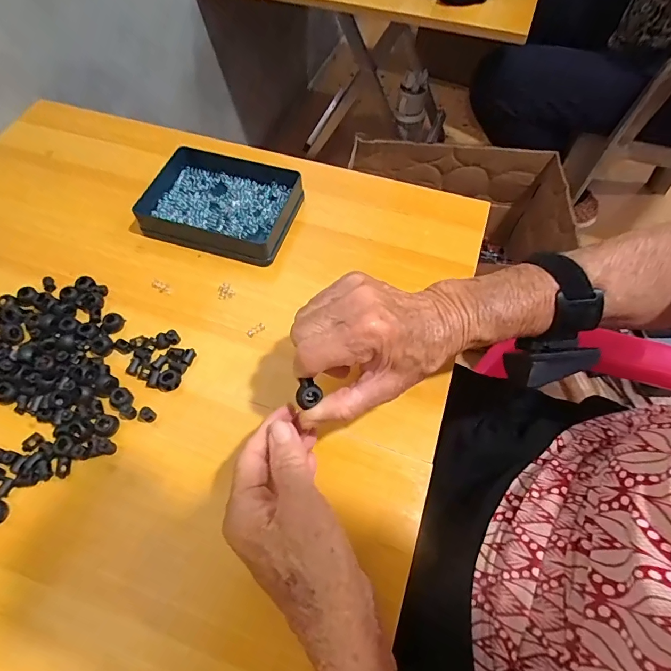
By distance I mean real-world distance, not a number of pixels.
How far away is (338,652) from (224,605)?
4.45 inches

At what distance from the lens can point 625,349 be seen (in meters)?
0.382

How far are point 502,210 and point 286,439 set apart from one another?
3.001 ft

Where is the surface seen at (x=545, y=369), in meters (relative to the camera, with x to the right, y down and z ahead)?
(0.161, 0.026, 0.324)

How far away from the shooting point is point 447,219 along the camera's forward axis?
1.474ft

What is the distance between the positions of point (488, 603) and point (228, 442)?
0.716ft

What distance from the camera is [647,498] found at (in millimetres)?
237

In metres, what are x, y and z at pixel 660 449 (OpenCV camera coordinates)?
(0.195, 0.068, 0.254)

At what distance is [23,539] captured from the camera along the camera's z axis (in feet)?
0.994

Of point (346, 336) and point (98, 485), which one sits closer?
point (346, 336)

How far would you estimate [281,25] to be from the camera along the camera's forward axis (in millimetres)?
1199

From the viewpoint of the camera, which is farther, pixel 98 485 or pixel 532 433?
pixel 532 433

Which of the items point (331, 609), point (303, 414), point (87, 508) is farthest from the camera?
point (87, 508)

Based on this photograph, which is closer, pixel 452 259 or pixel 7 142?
pixel 452 259

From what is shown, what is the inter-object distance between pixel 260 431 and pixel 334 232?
9.59 inches

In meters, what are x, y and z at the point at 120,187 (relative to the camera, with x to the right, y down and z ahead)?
(-0.247, -0.169, 0.477)

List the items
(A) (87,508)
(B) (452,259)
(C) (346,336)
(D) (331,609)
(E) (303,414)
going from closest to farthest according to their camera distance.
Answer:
(D) (331,609) → (C) (346,336) → (E) (303,414) → (A) (87,508) → (B) (452,259)

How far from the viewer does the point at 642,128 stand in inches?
30.39

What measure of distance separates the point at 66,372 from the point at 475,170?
33.41 inches

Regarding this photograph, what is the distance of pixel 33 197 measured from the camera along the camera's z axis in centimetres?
46.6

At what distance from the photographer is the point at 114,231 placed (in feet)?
1.452

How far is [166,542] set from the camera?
300 millimetres

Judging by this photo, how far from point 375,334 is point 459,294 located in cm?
8.9
